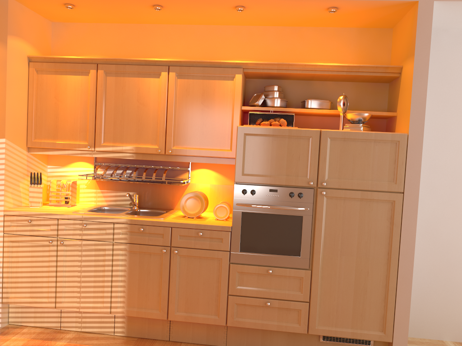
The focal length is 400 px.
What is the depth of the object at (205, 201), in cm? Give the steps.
Opposite edges: (197, 191), (203, 212)
Real size ≈ 18.8 cm
Apparent size = sqrt((203 - 197)^2 + (212 - 191)^2) = 22 px
Depth = focal length * real size / apparent size = 400 * 18.8 / 22 = 341.8 cm
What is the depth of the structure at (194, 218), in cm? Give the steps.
Opposite edges: (184, 217), (201, 216)
Real size ≈ 14.0 cm
Apparent size = sqrt((201 - 184)^2 + (217 - 216)^2) = 17 px
Depth = focal length * real size / apparent size = 400 * 14.0 / 17 = 329.4 cm
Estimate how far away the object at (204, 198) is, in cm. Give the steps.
Opposite edges: (196, 191), (203, 212)
Real size ≈ 18.8 cm
Apparent size = sqrt((203 - 196)^2 + (212 - 191)^2) = 22 px
Depth = focal length * real size / apparent size = 400 * 18.8 / 22 = 341.8 cm
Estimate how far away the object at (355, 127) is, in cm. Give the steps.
Opposite edges: (343, 127), (370, 128)
Real size ≈ 20.0 cm
Apparent size = sqrt((370 - 343)^2 + (128 - 127)^2) = 27 px
Depth = focal length * real size / apparent size = 400 * 20.0 / 27 = 296.3 cm
